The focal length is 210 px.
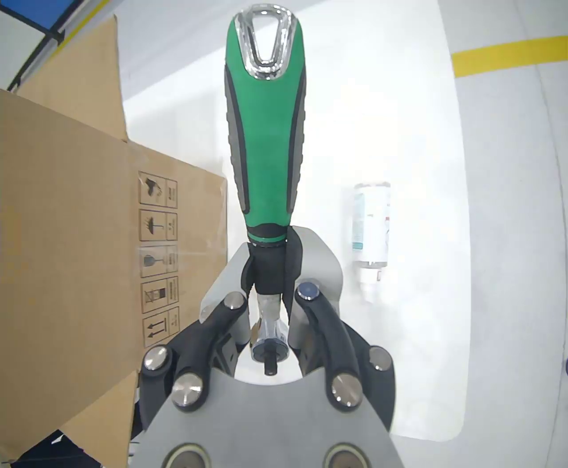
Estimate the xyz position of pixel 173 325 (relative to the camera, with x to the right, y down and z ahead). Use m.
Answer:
(-0.131, 0.112, 0.257)

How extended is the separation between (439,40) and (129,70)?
1.985m

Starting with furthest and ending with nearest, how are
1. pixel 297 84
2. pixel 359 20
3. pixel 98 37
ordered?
1. pixel 359 20
2. pixel 98 37
3. pixel 297 84

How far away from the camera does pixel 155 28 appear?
1316 millimetres

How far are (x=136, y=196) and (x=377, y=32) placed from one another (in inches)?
13.85

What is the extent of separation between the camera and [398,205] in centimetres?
25.2

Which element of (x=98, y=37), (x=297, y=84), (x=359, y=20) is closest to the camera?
(x=297, y=84)

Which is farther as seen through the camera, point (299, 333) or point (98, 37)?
point (98, 37)

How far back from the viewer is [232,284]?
9.6 centimetres

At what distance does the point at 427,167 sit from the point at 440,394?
0.889 feet

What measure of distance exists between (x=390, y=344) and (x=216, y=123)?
41.6 centimetres

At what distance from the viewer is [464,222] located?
22.7cm

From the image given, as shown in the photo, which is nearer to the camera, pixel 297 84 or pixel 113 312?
pixel 297 84

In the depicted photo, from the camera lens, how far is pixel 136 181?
0.201 meters

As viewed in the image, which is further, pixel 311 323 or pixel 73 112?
pixel 73 112

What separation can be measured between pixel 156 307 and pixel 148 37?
78.92 inches

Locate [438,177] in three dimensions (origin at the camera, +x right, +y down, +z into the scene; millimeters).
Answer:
(181, -65, 235)

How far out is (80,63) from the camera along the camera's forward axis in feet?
0.673

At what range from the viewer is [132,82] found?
4.548 feet

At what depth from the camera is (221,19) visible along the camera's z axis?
3.644 ft

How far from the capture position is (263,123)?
77mm

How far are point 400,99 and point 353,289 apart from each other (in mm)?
245

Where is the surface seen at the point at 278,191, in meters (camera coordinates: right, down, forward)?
(-0.001, -0.018, 0.093)
